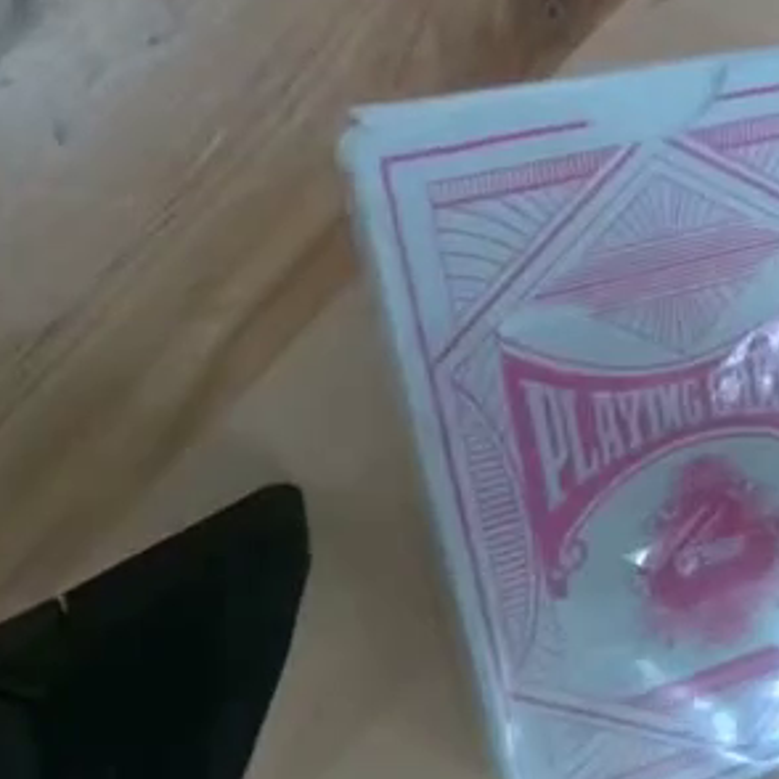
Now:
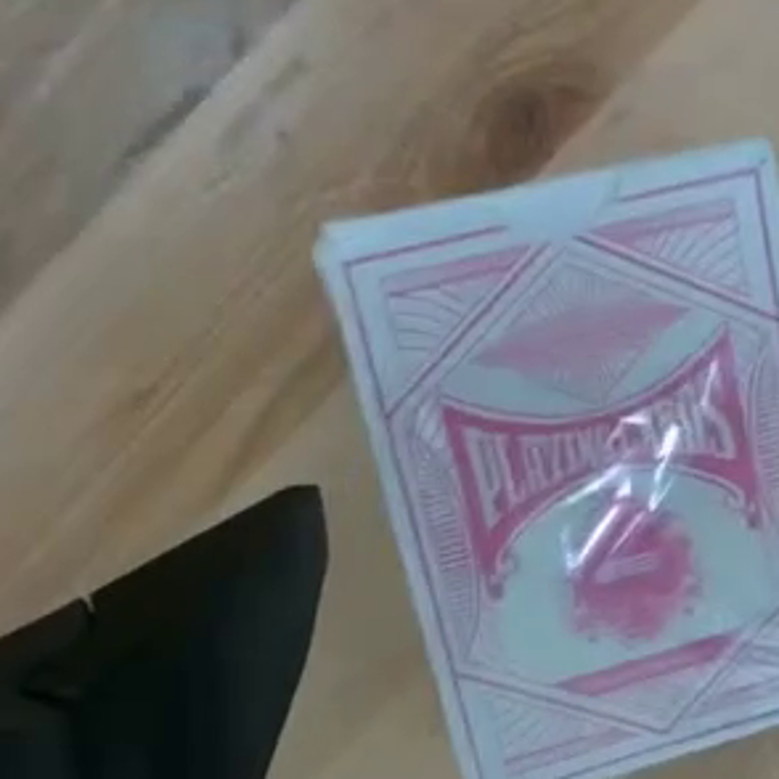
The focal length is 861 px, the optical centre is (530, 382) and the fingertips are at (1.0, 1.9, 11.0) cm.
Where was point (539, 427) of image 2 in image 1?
[615, 382]
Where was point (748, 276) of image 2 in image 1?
out of view
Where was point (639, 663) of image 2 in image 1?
[720, 670]
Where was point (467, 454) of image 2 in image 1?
[529, 414]
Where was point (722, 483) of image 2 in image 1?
out of view
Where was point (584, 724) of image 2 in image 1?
[654, 747]
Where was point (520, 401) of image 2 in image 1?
[595, 348]
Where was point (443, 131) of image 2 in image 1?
out of view
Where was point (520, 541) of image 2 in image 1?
[589, 525]
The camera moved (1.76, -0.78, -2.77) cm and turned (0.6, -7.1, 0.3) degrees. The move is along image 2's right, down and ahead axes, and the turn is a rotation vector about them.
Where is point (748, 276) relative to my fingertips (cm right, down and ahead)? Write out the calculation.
In image 1: out of view, so can't triangulate
Estimated depth ≈ 12.4 cm
Right of the camera = (x - centre x) × depth / focal length = (748 - 530) × 12.4 / 861 = 3.1 cm
Down from the camera = (y - centre y) × depth / focal length = (276 - 382) × 12.4 / 861 = -1.5 cm
From the fingertips = (right, down, depth) - fingertips = (3.1, -1.5, 12.4) - (1.0, 1.9, 11.0) = (2.1, -3.4, 1.4) cm
Between the fingers? no
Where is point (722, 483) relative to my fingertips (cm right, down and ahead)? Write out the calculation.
In image 1: out of view, so can't triangulate
Estimated depth ≈ 12.8 cm
Right of the camera = (x - centre x) × depth / focal length = (722 - 530) × 12.8 / 861 = 2.9 cm
Down from the camera = (y - centre y) × depth / focal length = (483 - 382) × 12.8 / 861 = 1.5 cm
From the fingertips = (right, down, depth) - fingertips = (2.9, 1.5, 12.8) - (1.0, 1.9, 11.0) = (1.9, -0.4, 1.8) cm
Between the fingers? no
